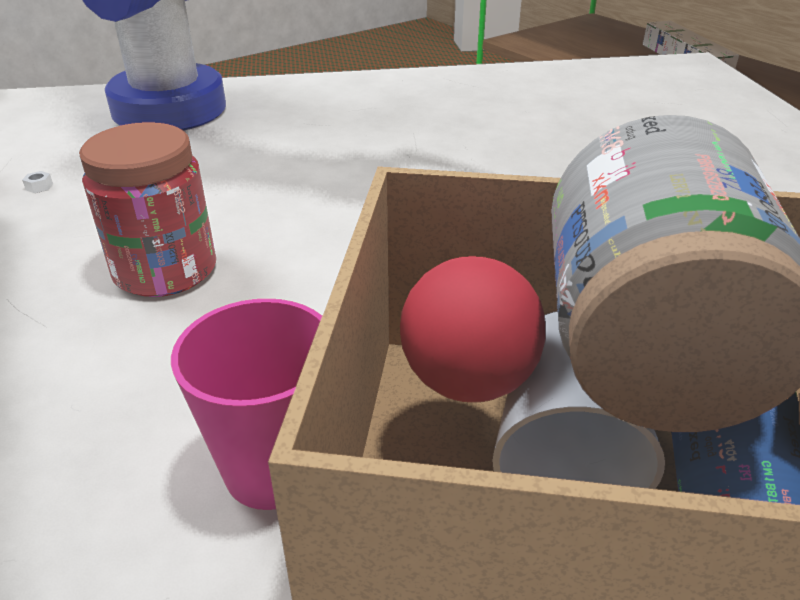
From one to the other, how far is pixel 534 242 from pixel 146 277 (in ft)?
0.832

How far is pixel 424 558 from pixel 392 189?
0.200 metres

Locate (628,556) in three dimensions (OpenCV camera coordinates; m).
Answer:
(0.070, 0.078, 0.215)

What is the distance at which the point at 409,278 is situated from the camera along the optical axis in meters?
0.404

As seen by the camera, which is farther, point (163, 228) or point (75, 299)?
point (75, 299)

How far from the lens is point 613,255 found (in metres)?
0.241

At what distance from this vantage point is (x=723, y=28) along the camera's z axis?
92.97 inches

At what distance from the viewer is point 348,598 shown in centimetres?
25.2

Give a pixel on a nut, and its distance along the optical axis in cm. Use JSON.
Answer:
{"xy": [37, 182], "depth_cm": 59.5}

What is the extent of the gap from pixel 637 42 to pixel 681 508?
120.7cm

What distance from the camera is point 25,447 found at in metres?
0.374

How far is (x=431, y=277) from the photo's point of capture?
31.1 centimetres

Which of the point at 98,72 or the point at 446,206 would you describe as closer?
the point at 446,206

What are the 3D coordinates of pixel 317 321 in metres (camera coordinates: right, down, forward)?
(-0.039, 0.010, 0.330)

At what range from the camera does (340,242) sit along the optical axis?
53.5 cm

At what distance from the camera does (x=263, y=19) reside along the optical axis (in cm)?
305.6

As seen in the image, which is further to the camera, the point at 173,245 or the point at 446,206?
the point at 173,245
